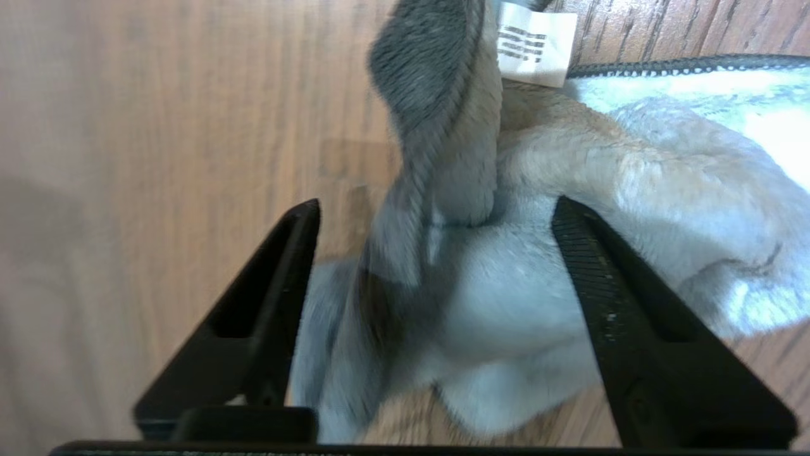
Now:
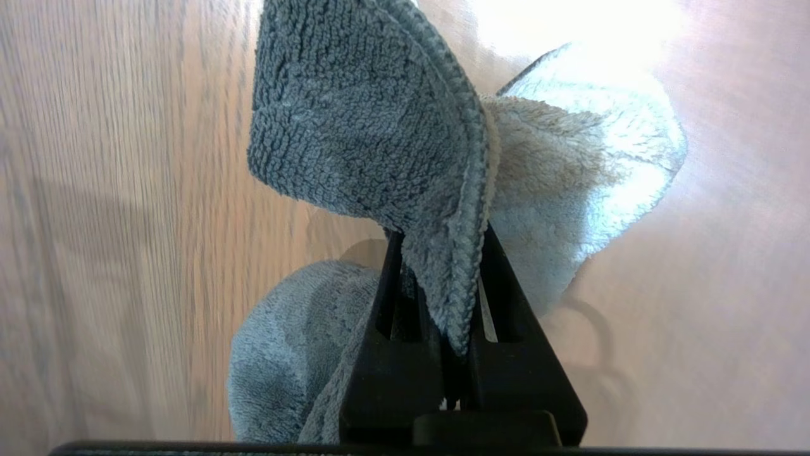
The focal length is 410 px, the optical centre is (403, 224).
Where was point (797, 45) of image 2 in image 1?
out of view
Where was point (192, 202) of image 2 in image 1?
[129, 194]
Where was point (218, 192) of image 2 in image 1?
[162, 182]
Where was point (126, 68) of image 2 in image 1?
out of view
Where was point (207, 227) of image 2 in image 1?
[153, 229]
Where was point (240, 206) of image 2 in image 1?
[193, 204]
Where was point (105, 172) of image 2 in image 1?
[11, 145]
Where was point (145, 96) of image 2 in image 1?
[45, 33]
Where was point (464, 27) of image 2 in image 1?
out of view
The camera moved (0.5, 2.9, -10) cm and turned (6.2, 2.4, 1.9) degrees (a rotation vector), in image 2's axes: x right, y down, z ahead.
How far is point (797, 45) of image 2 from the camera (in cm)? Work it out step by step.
Same point in image 1: out of view, so can't triangulate
Depth by eye ≈ 20.7 cm
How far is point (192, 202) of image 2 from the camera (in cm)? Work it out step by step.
Same point in image 1: (129, 194)
Lens distortion: small
With the camera's turn undone = (129, 194) rotated by (-6.2, -2.4, -1.9) degrees = (104, 248)
Disparity in x = 104 - 192 = -88 px
Pixels from centre = 104 - 403 = -299 px
Depth = (focal length * move right - pixels from centre * move ahead) / disparity = (410 * 0.5 - (-299) * (-10)) / (-88) = (205 - 2990) / (-88) = -2785 / (-88) = 31.6 cm
